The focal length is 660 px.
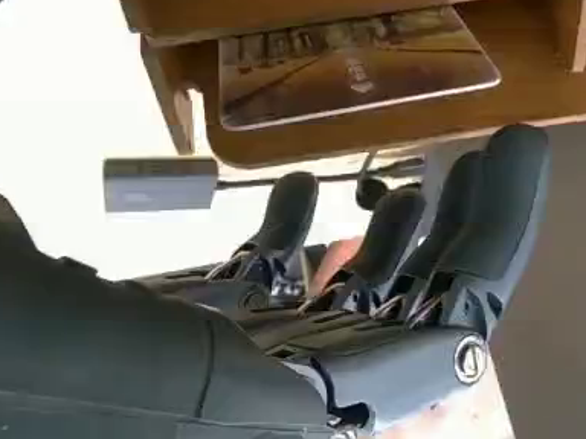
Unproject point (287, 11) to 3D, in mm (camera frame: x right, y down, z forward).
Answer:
(-1, -47, 148)

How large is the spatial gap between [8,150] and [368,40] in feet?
1.148

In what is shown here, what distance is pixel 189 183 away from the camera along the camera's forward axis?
1.475 feet

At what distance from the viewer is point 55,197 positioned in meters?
0.493

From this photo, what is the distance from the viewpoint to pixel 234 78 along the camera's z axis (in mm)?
138

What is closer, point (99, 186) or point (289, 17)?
point (289, 17)

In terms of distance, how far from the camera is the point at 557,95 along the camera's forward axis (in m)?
0.163

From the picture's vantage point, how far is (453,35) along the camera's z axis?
13.9cm

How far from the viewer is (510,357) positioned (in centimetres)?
33.8

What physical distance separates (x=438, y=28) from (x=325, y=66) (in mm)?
28

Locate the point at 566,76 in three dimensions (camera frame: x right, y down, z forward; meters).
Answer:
(0.073, -0.038, 0.165)

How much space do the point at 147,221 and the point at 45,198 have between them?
0.071 meters

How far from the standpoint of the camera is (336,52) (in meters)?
0.140

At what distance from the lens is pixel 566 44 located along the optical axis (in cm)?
16.2

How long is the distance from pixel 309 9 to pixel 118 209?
1.120 ft

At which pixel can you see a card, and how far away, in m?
[359,67], 0.135 m
